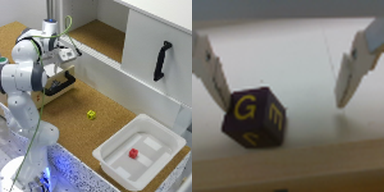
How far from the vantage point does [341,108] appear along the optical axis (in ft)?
0.69

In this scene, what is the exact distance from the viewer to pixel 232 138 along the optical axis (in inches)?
7.14

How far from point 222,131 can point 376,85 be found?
5.50 inches

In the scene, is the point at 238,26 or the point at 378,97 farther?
the point at 238,26

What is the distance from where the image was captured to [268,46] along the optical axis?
0.847 ft

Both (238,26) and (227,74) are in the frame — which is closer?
(227,74)

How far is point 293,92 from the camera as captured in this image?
0.23m

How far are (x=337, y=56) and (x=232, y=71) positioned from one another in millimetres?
108

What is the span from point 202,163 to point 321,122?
4.31 inches

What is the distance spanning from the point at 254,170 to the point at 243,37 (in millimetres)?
180

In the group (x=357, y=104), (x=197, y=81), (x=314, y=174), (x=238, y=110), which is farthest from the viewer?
(x=197, y=81)

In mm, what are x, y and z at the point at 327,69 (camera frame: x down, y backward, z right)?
(-26, -237, 37)

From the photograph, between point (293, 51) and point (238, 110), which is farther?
point (293, 51)

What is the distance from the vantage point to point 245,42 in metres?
0.26

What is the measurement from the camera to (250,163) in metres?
0.13

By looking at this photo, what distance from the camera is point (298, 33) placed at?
266 mm

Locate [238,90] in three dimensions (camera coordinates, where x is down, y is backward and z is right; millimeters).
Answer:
(-6, -232, -50)

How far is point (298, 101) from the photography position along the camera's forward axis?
0.22 m

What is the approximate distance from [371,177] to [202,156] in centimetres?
13.7

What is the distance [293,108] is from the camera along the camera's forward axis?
0.22m

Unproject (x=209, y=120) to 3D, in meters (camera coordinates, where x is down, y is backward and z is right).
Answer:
(0.021, -0.218, -0.073)

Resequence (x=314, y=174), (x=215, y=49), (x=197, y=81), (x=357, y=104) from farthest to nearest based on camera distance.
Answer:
(x=215, y=49)
(x=197, y=81)
(x=357, y=104)
(x=314, y=174)
